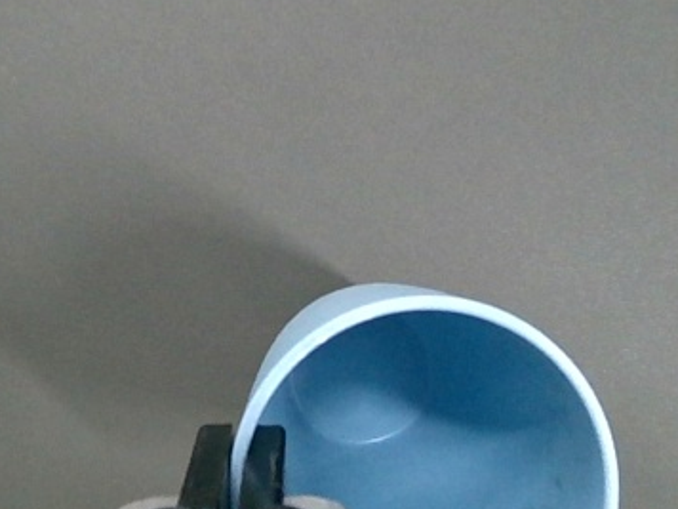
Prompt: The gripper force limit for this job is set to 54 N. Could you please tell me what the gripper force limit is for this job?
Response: The gripper force limit is 54 N.

Prompt: Give me the range from the camera to pixel (473, 376).
Response: About 8.5 in.

Prompt: How far does the cup near (437, 433) lie from the point of view of this shot?
Response: About 8.9 in.

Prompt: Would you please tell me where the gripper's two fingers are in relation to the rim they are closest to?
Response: One finger is inside the rim and the other is just outside it, on the left side.

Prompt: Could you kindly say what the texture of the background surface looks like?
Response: Plain with a fine, faint speckle

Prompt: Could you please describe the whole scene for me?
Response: A light blue cup, open towards the camera and empty, is at the bottom of the view against a plain grey surface. Two dark gripper fingers are at its rim, one inside and one outside. A soft shadow falls across the surface to the left.

